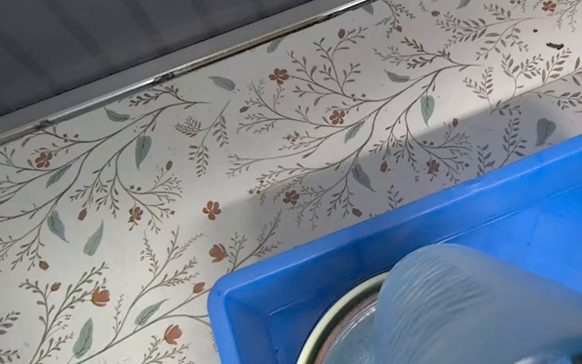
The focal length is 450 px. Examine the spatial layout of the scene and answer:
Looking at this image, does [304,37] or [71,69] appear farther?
[71,69]

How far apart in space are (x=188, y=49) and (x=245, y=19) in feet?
0.23

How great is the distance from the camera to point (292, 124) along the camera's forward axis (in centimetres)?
46.4

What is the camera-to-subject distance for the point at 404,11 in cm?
48.7

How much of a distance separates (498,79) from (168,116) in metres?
0.34

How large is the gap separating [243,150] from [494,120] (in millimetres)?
248

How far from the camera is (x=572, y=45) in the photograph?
1.424 ft

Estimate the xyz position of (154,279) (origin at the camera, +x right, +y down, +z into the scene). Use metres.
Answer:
(-0.116, 0.083, 0.435)

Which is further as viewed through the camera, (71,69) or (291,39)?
(71,69)

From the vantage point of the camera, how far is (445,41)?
0.47 meters

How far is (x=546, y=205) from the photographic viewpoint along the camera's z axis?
1.234 ft

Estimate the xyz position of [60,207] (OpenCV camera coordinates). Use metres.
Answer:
(-0.206, 0.025, 0.480)

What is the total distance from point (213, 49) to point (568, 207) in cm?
39.4

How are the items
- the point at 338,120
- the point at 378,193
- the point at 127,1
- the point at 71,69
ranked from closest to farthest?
the point at 378,193 < the point at 338,120 < the point at 127,1 < the point at 71,69

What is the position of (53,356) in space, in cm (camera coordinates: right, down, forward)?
(-19.4, 14.1, 42.9)

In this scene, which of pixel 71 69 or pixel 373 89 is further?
pixel 71 69

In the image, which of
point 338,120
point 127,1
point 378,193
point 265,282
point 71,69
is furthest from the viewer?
point 71,69

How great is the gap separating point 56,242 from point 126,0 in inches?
8.67

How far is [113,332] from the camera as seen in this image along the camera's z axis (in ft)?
1.40

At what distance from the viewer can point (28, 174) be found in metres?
0.50

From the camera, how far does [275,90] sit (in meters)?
0.48

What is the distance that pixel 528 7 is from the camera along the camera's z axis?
0.46 meters

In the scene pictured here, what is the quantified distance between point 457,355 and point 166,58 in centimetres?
49.9
